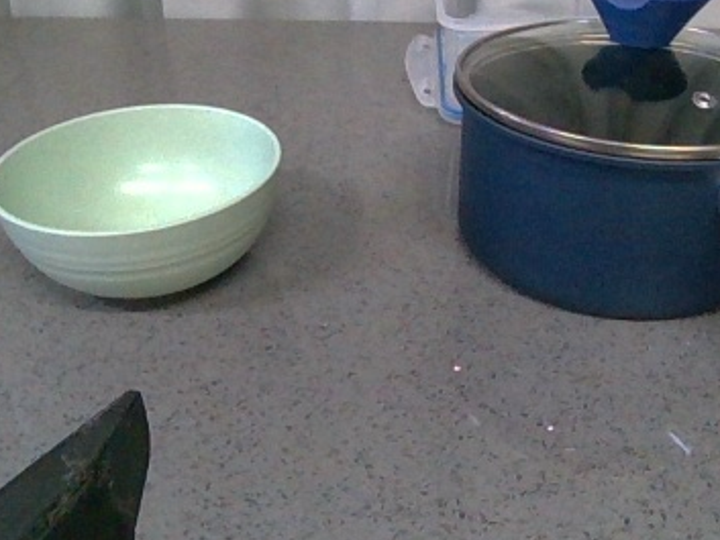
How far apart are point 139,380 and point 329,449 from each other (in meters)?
0.088

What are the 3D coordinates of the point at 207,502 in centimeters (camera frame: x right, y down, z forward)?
(-5.2, 7.9, 28.4)

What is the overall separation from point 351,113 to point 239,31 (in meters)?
0.215

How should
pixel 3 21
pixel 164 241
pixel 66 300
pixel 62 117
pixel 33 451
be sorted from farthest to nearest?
pixel 3 21, pixel 62 117, pixel 66 300, pixel 164 241, pixel 33 451

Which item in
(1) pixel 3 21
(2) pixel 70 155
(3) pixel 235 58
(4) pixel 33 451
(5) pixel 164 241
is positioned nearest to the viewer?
(4) pixel 33 451

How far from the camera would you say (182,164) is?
0.438m

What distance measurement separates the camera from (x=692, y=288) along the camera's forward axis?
1.142 feet

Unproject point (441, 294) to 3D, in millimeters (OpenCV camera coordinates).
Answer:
(38, 11, 382)

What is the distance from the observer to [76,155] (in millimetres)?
417

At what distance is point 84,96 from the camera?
1.989 ft

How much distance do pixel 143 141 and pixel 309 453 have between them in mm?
212

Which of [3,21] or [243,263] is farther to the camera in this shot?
[3,21]

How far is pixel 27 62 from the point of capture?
67.3cm

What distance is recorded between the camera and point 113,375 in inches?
13.39

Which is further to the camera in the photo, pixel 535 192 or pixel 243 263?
pixel 243 263

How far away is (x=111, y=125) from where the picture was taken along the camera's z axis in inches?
16.75

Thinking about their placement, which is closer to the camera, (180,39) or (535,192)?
(535,192)

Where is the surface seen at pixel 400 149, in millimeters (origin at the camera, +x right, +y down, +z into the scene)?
(26, -77, 515)

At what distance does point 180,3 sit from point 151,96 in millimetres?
198

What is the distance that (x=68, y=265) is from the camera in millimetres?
341

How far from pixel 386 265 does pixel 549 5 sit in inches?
16.52

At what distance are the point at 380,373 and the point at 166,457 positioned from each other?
9.0 cm

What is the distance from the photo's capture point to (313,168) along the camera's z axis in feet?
1.632
